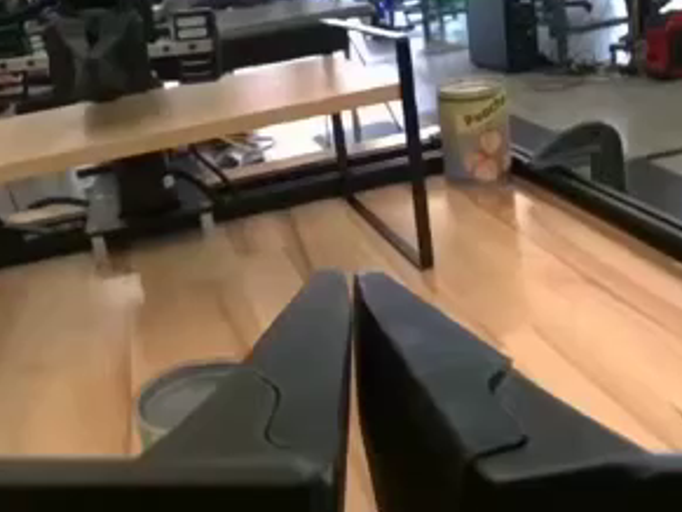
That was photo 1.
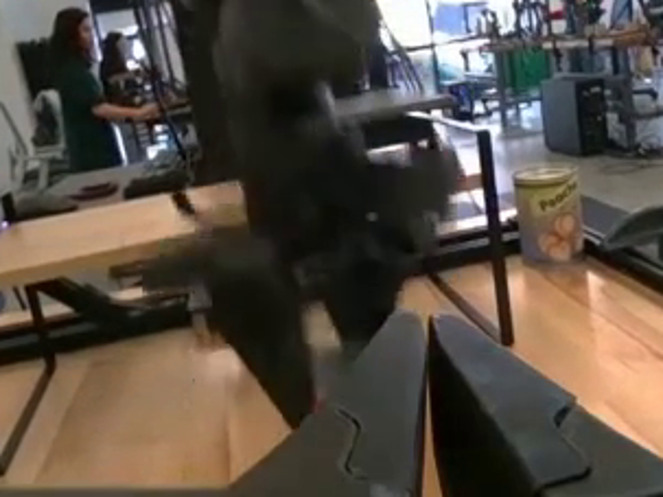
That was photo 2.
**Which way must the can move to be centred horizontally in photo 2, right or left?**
left

